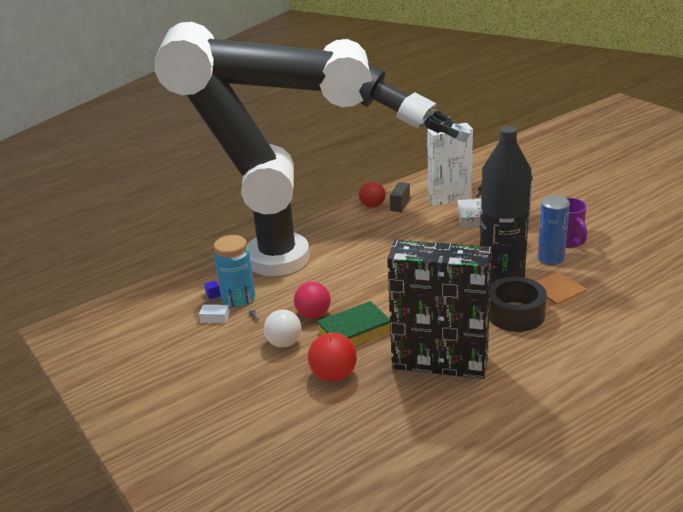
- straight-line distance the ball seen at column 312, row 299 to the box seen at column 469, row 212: 0.47 m
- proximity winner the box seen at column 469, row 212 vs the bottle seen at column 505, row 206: the bottle
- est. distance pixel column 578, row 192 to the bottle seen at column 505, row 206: 0.47 m
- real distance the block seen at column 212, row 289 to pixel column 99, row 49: 3.32 m
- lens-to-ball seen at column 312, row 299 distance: 1.50 m
